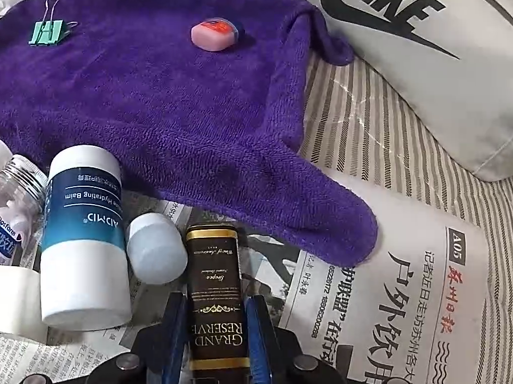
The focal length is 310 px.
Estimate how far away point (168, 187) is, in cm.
14.2
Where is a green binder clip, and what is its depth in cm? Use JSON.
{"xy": [49, 31], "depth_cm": 22.4}
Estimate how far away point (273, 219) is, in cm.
13.3
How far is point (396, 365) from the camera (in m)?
0.111
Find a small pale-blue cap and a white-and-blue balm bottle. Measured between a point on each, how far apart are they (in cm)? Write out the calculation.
Small pale-blue cap: at (157, 248), depth ≈ 11.4 cm
White-and-blue balm bottle: at (85, 241), depth ≈ 10.4 cm
Difference across the image ≈ 2.5 cm
Depth difference = 11.4 - 10.4 = 1.0 cm
Total distance = sqrt(difference across the image^2 + depth difference^2) = sqrt(2.5^2 + 1.0^2) = 2.7 cm
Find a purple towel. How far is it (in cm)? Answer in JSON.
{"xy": [119, 95], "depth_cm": 18.6}
